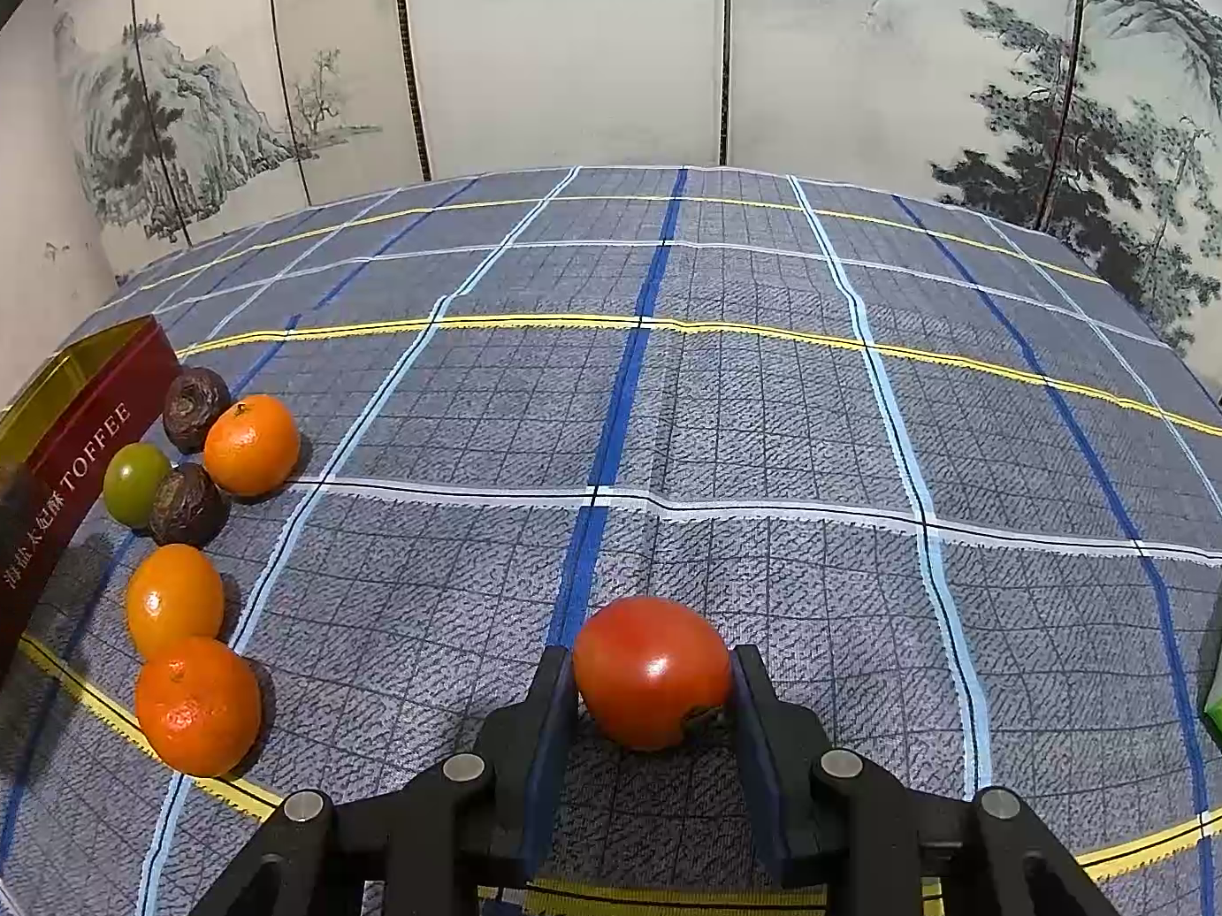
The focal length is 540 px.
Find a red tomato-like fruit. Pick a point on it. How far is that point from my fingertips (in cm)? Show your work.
Where the fingertips would meet: pixel (651, 674), depth ≈ 12.9 cm
Red tomato-like fruit: pixel (649, 665), depth ≈ 10.0 cm
Forward = object depth − fingertip depth = 10.0 − 12.9 = -2.9 cm
Right of the fingertips ≈ -0.1 cm
Down from the fingertips ≈ -1.0 cm
Straight-line distance = √(forward² + right² + down²) = √((-2.9)² + (-0.1)² + (-1.0)²) = 3.1 cm
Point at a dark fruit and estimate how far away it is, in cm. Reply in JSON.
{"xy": [197, 397], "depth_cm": 18.3}
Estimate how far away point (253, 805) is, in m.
0.099
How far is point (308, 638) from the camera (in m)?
0.132
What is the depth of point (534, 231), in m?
0.327
